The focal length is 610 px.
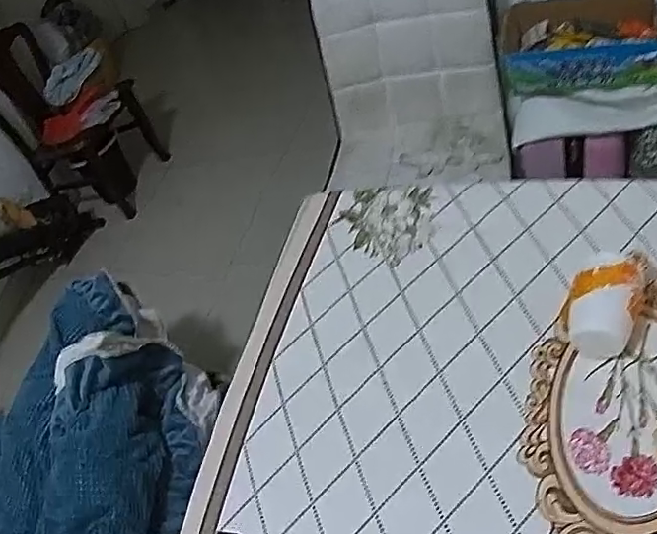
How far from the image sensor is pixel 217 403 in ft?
4.002

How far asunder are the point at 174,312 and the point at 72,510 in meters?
1.107

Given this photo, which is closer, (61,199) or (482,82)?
(482,82)

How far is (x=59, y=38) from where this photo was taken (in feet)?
10.687

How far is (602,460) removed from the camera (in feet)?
1.682

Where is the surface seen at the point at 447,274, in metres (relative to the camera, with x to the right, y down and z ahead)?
(0.145, 0.009, 0.731)

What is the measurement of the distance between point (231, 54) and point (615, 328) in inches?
126.09

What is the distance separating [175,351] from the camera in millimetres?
1260

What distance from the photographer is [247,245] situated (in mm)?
2137

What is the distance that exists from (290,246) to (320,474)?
35.1 centimetres

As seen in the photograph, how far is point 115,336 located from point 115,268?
1.297 metres

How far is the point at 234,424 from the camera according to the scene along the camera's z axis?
27.35 inches

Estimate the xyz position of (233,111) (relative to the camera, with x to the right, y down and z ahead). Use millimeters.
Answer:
(-487, -751, 2858)

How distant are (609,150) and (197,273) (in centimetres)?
144.1

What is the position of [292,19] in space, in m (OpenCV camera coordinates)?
(-0.288, -1.474, 3.430)

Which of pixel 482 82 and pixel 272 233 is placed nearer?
pixel 482 82

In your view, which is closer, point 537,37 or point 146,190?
point 537,37

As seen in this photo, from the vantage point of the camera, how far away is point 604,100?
118.9 cm

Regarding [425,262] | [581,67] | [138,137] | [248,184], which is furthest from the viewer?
[138,137]

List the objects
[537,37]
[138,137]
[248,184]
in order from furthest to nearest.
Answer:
1. [138,137]
2. [248,184]
3. [537,37]

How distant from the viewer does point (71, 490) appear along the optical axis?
98.9cm

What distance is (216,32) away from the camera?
3707 mm

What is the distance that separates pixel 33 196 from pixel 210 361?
130.0 cm
